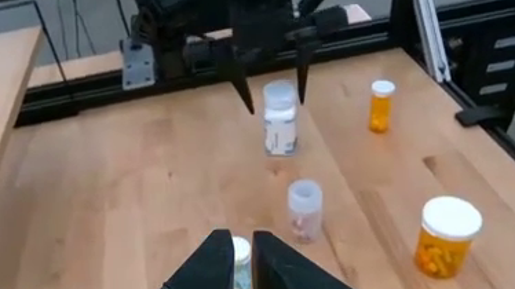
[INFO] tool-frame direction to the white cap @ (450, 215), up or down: Down.
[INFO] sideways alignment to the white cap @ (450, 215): Right: 20.0 cm.
